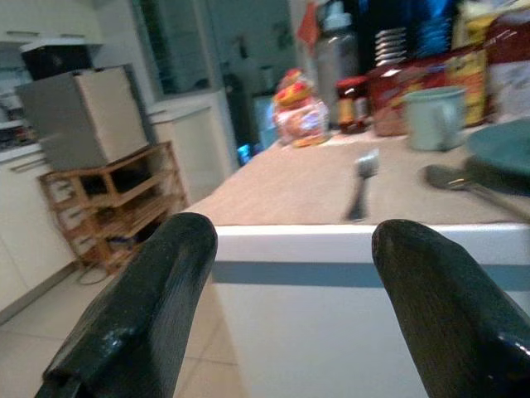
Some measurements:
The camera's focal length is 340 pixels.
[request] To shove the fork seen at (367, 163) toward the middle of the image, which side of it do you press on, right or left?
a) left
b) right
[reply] b) right
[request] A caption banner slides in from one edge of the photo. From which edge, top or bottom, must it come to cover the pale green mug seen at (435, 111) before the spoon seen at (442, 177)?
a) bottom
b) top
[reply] b) top
